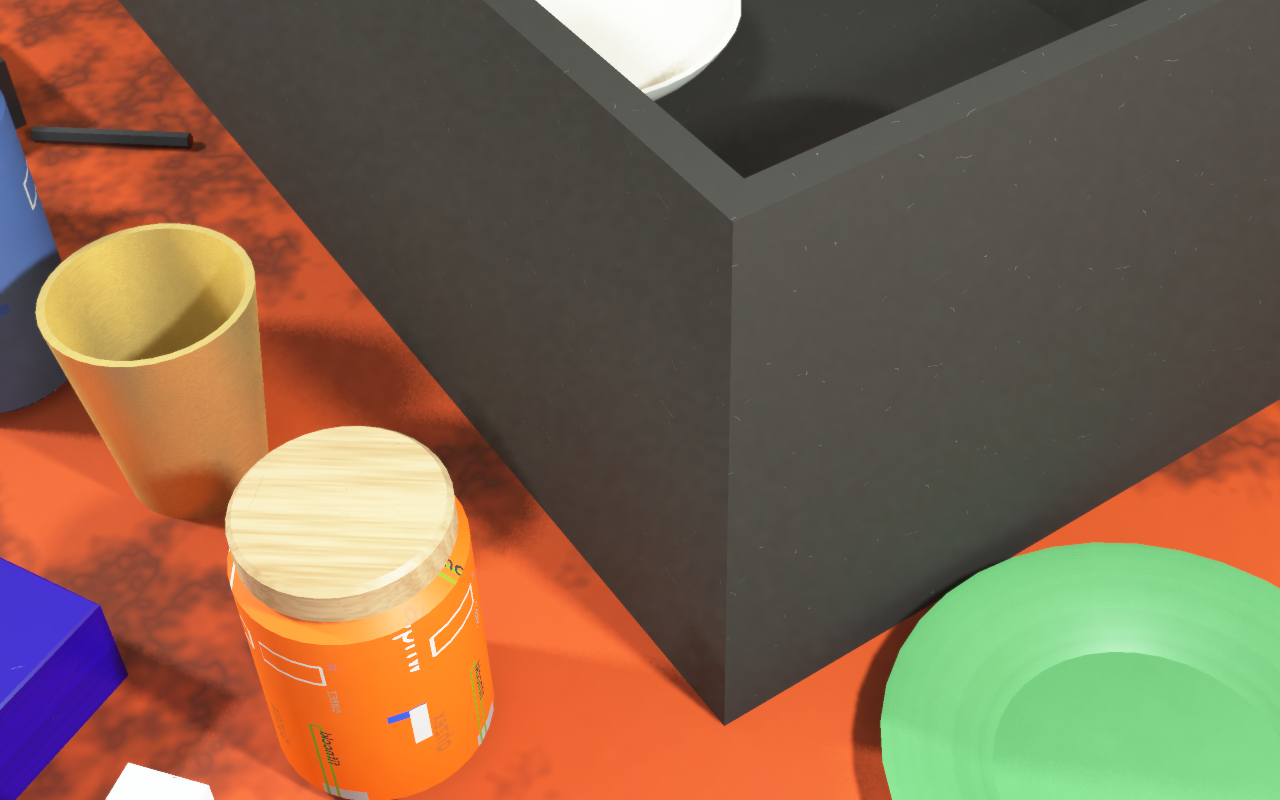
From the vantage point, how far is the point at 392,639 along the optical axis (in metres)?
0.496

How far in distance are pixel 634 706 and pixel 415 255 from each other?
194 millimetres

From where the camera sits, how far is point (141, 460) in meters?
0.619

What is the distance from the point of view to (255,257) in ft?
2.479

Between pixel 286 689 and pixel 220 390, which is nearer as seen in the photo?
pixel 286 689

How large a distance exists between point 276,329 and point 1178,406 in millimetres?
368

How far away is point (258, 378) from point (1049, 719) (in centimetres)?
30.7

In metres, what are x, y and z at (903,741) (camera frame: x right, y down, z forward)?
(0.086, 0.111, 0.550)

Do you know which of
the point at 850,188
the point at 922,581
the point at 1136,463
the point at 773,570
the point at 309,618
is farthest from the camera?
the point at 1136,463

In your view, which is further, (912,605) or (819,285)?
(912,605)

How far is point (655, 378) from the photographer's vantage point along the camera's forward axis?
0.501 meters

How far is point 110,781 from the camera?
0.566 metres

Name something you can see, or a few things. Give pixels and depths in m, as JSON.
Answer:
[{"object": "jar", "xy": [362, 610], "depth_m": 0.487}]

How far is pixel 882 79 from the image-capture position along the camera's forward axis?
0.834 m

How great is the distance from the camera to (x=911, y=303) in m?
0.486

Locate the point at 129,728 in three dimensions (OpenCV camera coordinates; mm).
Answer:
(-175, 113, 581)

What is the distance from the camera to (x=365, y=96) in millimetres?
622

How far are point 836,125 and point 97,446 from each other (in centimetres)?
36.9
